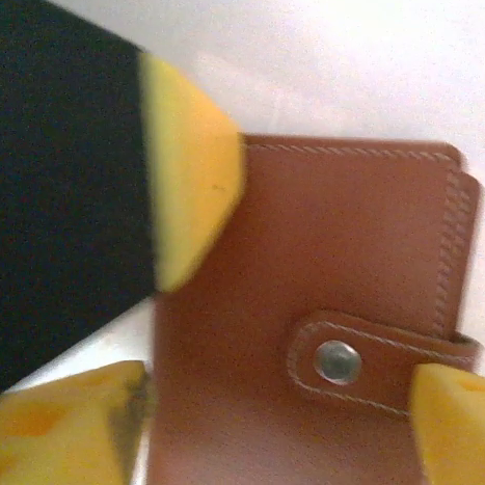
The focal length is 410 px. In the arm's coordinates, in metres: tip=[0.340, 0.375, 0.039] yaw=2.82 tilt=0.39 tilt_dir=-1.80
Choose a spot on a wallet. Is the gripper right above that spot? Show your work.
Wallet: at (325, 292)
Where the gripper would land: (282, 373)
Gap right in the image ≈ 0.010 m
Gap up in the image ≈ 0.020 m
Image right, in the arm's axes = (cos(yaw), sin(yaw)) = (cos(2.82), sin(2.82)) = (-0.949, 0.316)
Image up, in the arm's axes = (-sin(yaw), cos(yaw)) = (-0.316, -0.949)
Move = gap right * image right + gap up * image up = 0.010 * (-0.949, 0.316) + 0.020 * (-0.316, -0.949) = (-0.016, -0.016) m
New position = tip + move = (0.340, 0.375) + (-0.016, -0.016) = (0.324, 0.359) m
Length of the move = sqrt((-0.016)^2 + (-0.016)^2) = 0.023 m
Lined up (within 0.02 m)? 0.023 >= 0.02, so no
